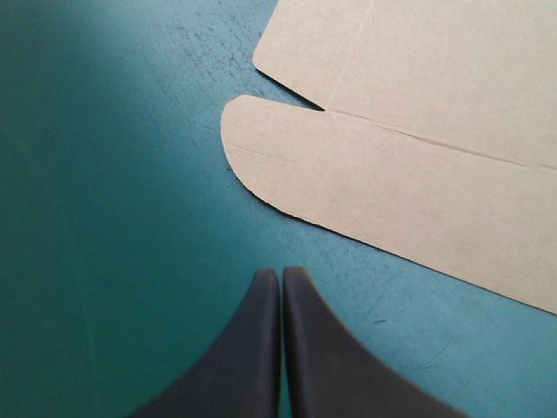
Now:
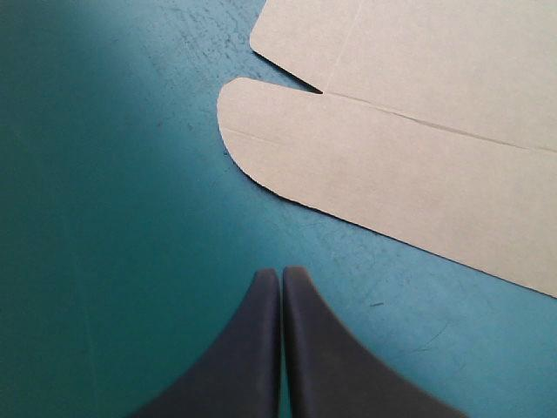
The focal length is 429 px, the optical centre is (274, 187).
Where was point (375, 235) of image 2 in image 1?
[377, 251]
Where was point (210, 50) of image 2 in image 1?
[214, 68]
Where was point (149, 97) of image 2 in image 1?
[153, 113]
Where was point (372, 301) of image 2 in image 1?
[374, 318]
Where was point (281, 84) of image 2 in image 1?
[284, 101]
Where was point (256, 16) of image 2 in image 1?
[259, 35]
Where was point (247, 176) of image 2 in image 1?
[250, 192]
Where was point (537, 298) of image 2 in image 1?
[539, 315]
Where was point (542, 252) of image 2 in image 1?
[544, 270]
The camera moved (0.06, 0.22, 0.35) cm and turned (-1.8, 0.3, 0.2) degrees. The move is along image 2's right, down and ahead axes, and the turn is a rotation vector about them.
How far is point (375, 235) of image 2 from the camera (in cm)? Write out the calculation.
In image 1: (377, 251)
Lens distortion: small
With the camera's turn undone = (377, 251) rotated by (1.8, -0.3, -0.2) degrees = (374, 237)
Disparity in y = 237 - 235 = 2 px, too small to triangulate
Depth ≈ 32.8 cm
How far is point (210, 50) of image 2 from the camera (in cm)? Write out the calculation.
In image 1: (214, 68)
Lens distortion: small
With the camera's turn undone = (214, 68) rotated by (1.8, -0.3, -0.2) degrees = (211, 53)
Disparity in y = 53 - 50 = 3 px, too small to triangulate
Depth ≈ 43.5 cm
